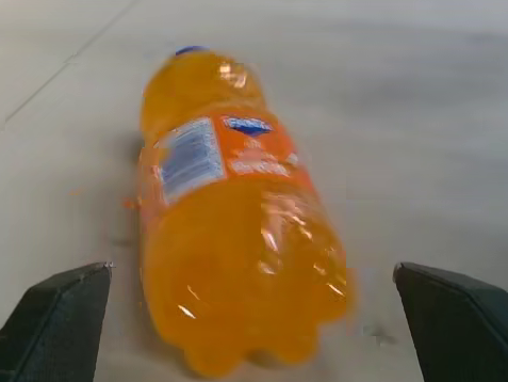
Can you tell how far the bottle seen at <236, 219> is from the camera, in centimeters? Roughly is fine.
11 cm
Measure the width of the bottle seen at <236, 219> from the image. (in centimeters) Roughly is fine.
6 cm
